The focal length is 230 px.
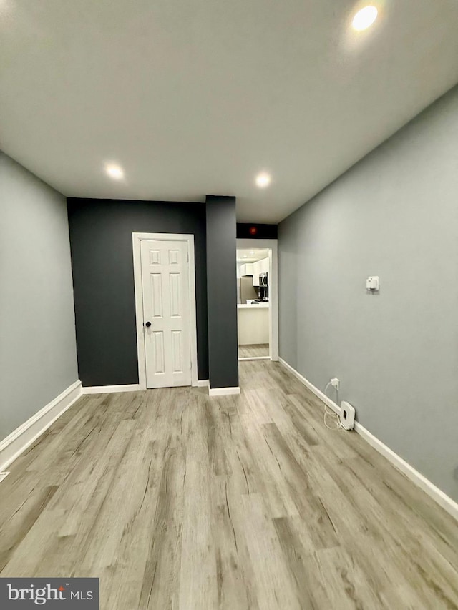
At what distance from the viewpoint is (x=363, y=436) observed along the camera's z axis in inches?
82.8

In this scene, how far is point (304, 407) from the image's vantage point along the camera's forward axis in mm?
2664

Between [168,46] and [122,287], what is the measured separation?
252 centimetres

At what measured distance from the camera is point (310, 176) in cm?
243

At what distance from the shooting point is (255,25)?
104 cm

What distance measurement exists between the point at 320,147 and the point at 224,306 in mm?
1868

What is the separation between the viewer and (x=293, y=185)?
263cm

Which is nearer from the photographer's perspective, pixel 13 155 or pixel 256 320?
pixel 13 155

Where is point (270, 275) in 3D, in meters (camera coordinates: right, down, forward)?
(0.77, -0.54, 4.25)

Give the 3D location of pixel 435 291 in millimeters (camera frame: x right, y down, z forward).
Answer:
(1315, -87, 1478)

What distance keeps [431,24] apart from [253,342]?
16.4 feet

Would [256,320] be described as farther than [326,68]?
Yes

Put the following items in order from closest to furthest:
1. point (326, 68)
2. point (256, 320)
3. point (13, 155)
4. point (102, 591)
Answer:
point (102, 591) < point (326, 68) < point (13, 155) < point (256, 320)

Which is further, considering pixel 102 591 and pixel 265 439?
pixel 265 439

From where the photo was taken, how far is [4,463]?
72.7 inches

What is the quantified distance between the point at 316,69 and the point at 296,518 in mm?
2539

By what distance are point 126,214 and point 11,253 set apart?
4.57ft

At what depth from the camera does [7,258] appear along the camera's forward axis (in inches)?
78.1

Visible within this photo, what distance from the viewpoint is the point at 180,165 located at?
2211 millimetres

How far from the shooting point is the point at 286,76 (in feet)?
4.24

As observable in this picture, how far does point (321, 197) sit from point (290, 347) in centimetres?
225

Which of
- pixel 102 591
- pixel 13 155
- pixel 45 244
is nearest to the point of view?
pixel 102 591

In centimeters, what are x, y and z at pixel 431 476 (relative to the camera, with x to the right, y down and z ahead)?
(133, 112, 152)
